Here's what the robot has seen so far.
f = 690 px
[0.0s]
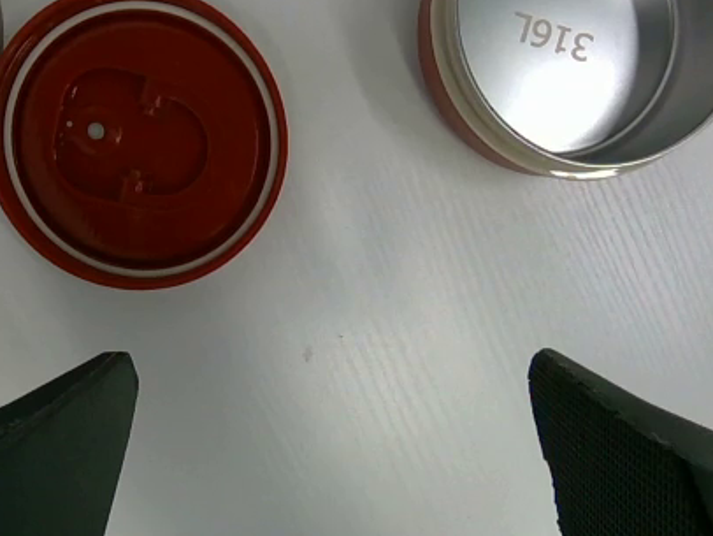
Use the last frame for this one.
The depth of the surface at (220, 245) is 0.281m.
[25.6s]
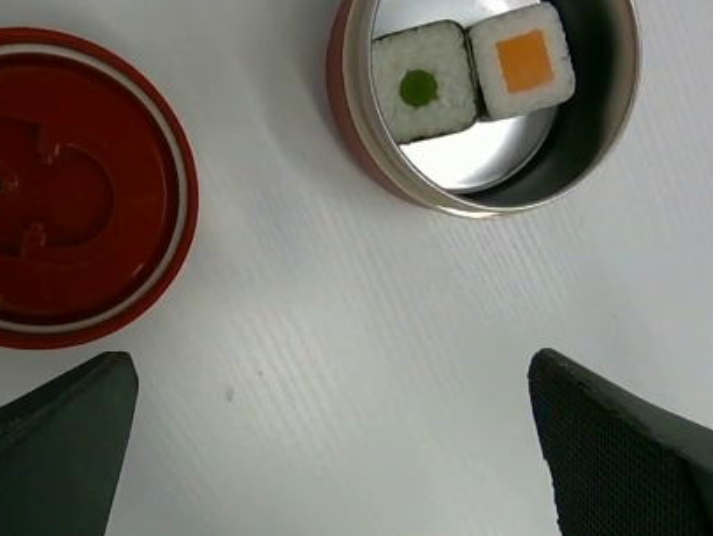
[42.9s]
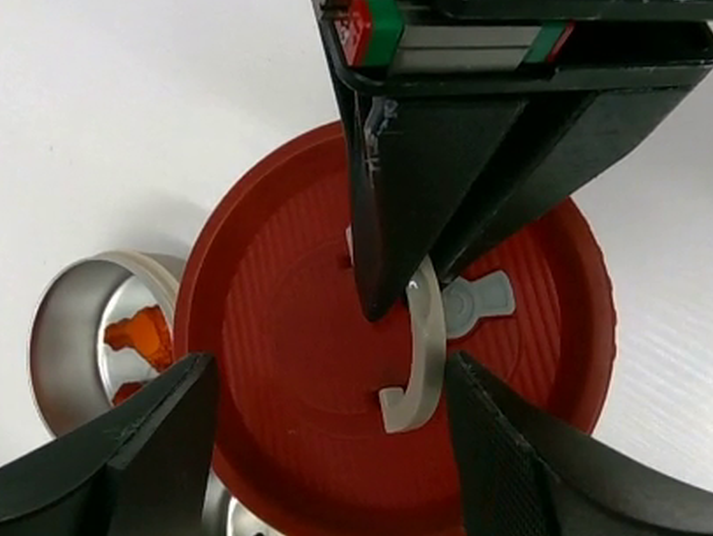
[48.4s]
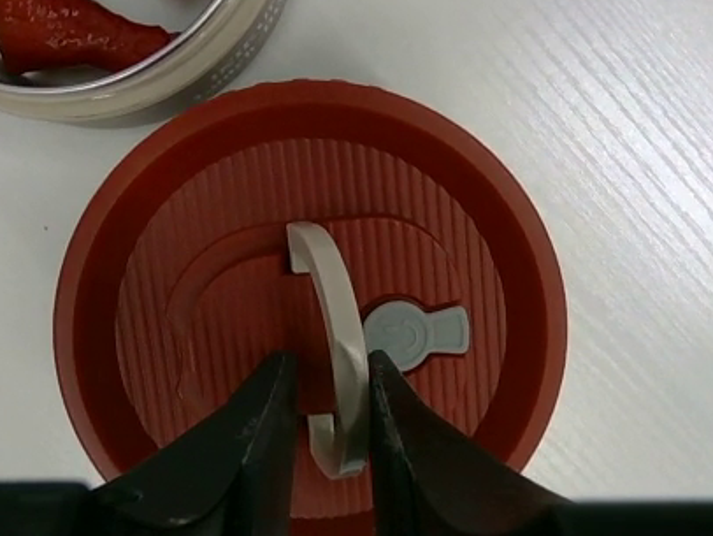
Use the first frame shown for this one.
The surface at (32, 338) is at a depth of 0.282m.
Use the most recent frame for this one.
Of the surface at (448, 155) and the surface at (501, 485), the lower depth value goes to the surface at (501, 485).
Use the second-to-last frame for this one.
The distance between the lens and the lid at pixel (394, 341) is 0.170m.
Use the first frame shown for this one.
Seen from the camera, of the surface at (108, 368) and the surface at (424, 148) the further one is the surface at (424, 148).
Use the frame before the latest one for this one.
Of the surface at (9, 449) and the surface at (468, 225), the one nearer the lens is the surface at (468, 225).
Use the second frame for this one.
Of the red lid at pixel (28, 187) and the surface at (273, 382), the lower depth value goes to the red lid at pixel (28, 187).
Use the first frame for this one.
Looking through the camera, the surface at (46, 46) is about 0.260m away.
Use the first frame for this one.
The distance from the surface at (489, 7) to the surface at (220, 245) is 0.146m.
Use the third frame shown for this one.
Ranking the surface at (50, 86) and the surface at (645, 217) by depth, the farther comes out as the surface at (50, 86).
